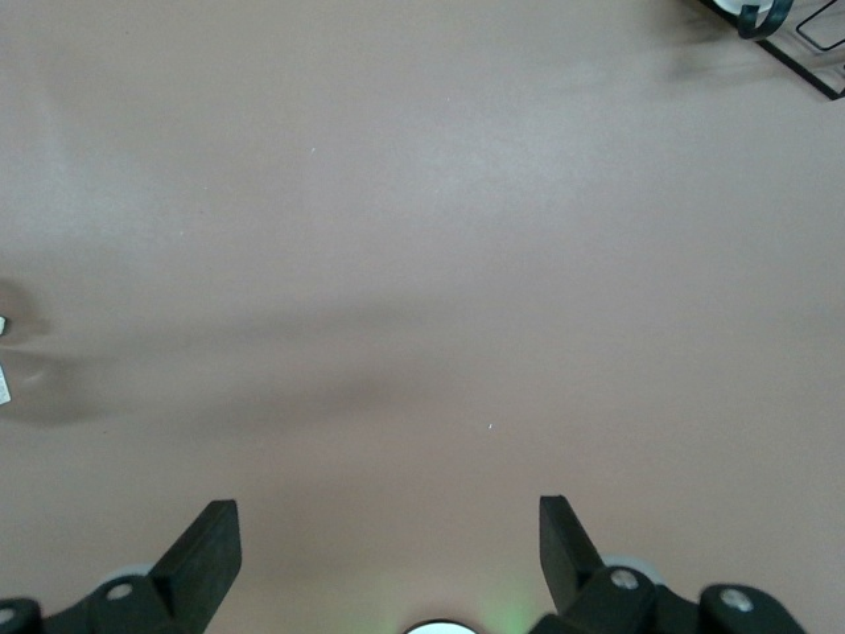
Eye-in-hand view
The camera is 24.0 inches above the table.
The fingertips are 18.2 inches off the table.
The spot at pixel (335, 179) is 0.0 inches above the table.
